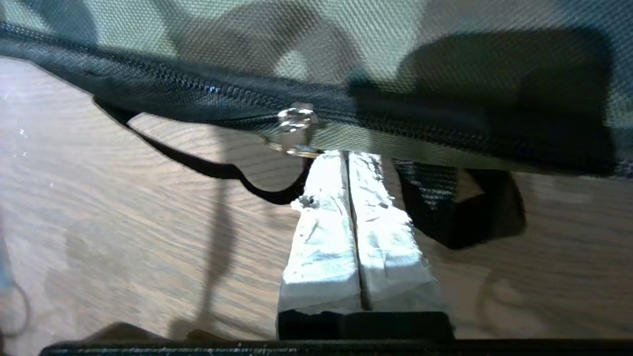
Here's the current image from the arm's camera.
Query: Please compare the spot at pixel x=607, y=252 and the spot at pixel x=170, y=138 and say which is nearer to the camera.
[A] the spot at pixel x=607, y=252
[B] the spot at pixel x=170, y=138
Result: A
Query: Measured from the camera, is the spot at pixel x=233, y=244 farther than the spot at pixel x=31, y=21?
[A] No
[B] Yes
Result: B
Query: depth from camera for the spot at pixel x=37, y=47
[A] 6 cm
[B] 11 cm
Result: B
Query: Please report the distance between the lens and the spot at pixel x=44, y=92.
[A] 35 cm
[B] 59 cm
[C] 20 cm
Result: A
